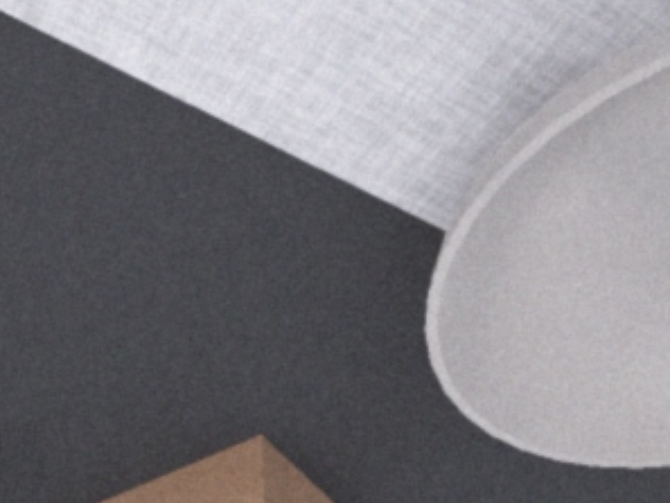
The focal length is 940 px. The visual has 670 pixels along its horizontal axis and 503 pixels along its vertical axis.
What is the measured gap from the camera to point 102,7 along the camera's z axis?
0.24 m

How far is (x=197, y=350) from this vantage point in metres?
0.33

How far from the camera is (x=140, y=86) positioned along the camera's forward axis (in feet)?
0.84

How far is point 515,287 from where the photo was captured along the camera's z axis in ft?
0.99

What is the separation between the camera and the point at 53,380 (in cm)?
32.8

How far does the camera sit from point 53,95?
0.26m

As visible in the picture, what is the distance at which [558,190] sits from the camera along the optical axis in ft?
0.94

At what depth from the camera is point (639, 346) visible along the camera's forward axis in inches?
12.60
